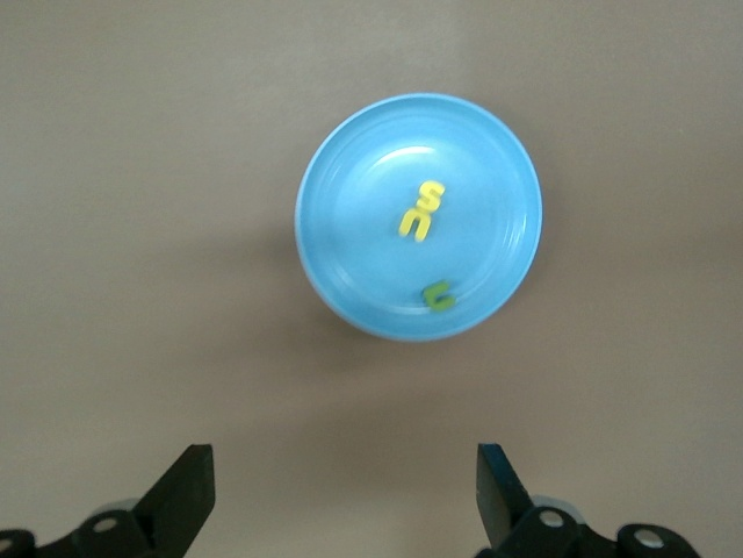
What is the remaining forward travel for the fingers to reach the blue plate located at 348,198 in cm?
~21.2 cm

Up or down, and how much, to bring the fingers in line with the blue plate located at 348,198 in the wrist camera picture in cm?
up by 11.4 cm

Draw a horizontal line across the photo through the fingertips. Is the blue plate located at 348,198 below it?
no

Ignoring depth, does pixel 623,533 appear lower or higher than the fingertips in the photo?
lower

